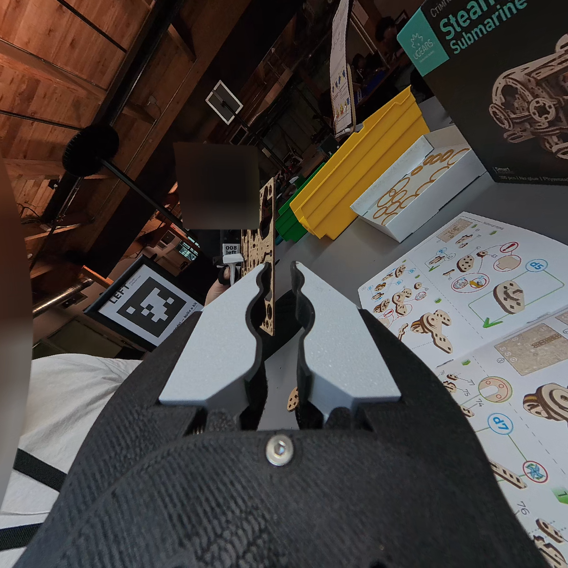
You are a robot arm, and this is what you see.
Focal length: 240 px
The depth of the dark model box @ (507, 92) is 16.4 centimeters.
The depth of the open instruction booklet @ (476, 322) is 16.5 centimeters.
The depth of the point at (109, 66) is 318.5 centimeters.
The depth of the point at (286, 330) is 36.6 centimeters.
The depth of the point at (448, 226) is 25.9 centimeters.
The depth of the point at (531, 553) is 4.1 centimeters.
